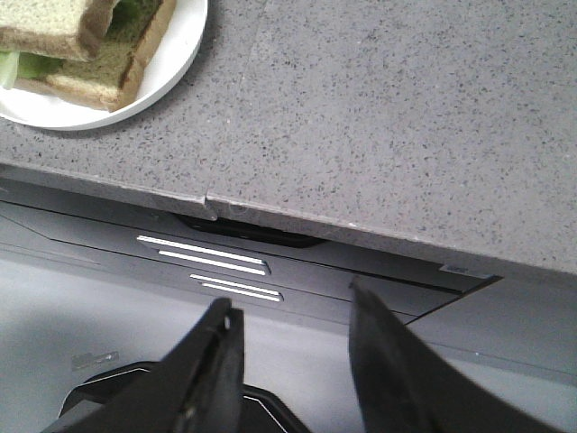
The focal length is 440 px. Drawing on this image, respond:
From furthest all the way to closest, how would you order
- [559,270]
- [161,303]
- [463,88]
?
1. [161,303]
2. [463,88]
3. [559,270]

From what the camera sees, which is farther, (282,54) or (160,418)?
(282,54)

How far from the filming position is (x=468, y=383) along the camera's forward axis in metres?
0.071

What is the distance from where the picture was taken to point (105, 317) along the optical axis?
1111mm

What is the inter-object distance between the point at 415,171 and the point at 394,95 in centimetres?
5.9

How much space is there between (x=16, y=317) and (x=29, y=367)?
5.12 inches

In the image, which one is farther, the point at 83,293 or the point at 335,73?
the point at 83,293

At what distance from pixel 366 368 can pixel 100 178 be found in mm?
258

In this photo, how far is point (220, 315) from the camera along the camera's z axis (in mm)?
102

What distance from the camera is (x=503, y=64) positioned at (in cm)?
30.9

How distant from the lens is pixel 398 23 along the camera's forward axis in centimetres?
32.6

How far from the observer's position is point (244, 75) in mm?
319

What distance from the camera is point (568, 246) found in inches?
10.36

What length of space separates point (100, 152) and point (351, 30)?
0.652ft

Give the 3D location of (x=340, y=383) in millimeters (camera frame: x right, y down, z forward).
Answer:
(127, 413, 1037)

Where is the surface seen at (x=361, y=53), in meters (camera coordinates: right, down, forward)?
(0.054, -0.109, 0.320)

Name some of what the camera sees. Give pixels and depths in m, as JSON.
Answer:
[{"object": "grey panel", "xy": [217, 262], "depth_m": 0.603}]

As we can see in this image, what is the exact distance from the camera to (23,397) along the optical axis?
41.53 inches
